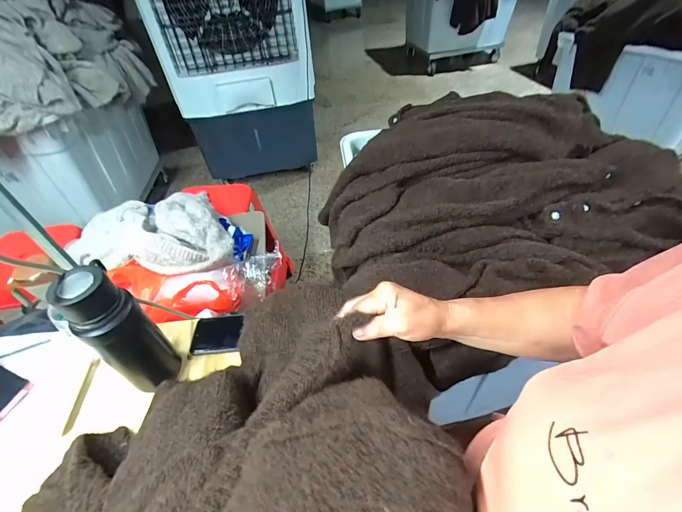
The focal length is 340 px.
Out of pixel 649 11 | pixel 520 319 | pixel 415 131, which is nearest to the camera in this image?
pixel 520 319

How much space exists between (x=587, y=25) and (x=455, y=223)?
1444 millimetres

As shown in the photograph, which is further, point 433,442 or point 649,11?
point 649,11

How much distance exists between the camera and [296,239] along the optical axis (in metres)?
1.769

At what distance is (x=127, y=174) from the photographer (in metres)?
1.630

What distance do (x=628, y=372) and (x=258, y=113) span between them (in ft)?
6.702

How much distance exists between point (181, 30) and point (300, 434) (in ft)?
6.220

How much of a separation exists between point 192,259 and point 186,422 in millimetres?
531

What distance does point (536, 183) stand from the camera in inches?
25.10

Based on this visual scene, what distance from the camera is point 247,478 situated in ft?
0.940

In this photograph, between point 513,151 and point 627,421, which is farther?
point 513,151

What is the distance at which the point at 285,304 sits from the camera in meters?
0.625

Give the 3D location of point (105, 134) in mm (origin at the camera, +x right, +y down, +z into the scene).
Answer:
(-1017, -526, 1488)

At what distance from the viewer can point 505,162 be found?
2.259ft

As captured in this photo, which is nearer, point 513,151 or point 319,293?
point 319,293

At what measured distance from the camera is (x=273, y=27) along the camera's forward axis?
5.547 ft

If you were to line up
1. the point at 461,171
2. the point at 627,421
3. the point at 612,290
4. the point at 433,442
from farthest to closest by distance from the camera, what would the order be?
the point at 461,171
the point at 612,290
the point at 433,442
the point at 627,421

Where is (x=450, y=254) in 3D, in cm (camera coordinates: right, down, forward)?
(21.2, -0.3, 66.6)

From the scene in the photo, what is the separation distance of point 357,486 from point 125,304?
0.404 m

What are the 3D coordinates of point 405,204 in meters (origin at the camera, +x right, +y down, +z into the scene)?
(0.135, -0.106, 0.715)

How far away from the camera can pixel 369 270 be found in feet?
2.172

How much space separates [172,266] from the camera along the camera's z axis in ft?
2.855

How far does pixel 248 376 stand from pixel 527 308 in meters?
0.401
